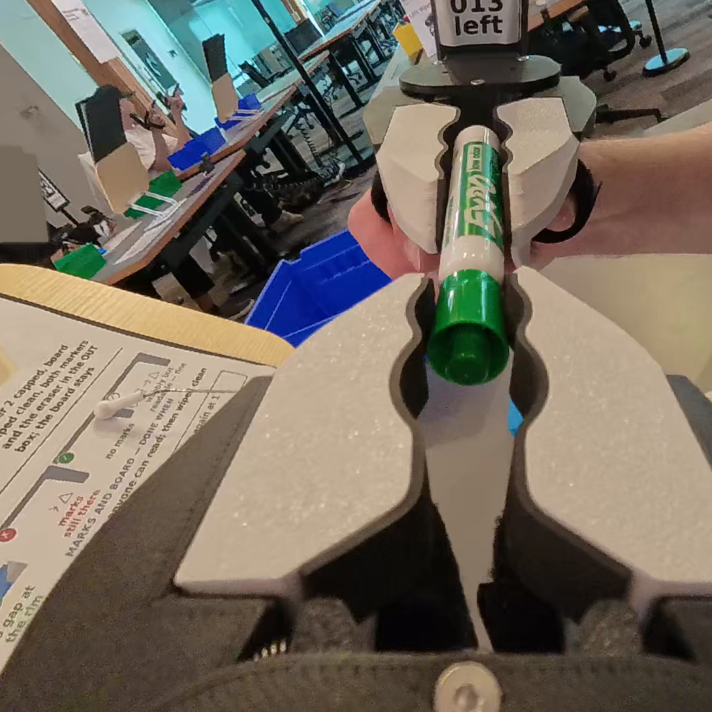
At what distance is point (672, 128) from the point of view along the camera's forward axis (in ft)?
2.10

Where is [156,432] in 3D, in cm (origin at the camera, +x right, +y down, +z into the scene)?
(-10.5, 4.1, 33.9)

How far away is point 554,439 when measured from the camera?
77mm

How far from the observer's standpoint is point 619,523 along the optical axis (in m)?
0.07

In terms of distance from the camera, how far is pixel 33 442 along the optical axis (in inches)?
12.83

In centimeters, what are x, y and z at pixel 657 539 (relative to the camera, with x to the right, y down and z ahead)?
(3.7, 2.2, 6.2)

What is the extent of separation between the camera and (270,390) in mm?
95

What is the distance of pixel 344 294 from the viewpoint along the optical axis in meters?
0.78

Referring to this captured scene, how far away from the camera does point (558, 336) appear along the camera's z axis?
0.10 metres

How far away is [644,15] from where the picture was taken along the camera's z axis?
126.86 inches

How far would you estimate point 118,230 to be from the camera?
3.09m

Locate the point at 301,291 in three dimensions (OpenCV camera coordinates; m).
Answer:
(-0.067, -0.092, 0.788)

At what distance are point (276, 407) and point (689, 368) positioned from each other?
1.296ft
